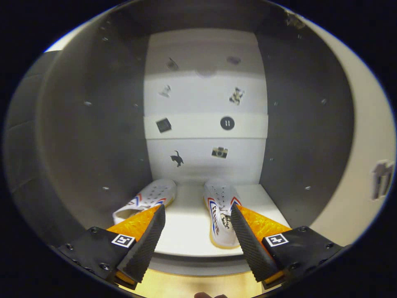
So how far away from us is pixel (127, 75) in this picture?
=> 259 mm
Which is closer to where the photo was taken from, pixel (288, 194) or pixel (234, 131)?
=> pixel (288, 194)
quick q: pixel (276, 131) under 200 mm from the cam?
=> no
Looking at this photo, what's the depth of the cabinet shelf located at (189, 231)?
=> 218 mm
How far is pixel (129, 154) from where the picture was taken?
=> 303 mm
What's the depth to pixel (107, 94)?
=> 208 mm
